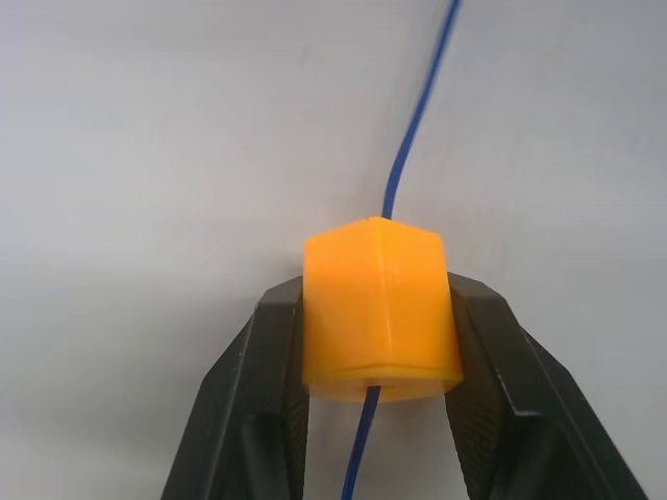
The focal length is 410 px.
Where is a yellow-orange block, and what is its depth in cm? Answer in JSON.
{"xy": [381, 310], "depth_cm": 7.2}
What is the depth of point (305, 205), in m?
0.118
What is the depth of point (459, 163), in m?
0.120
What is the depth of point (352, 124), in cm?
12.4
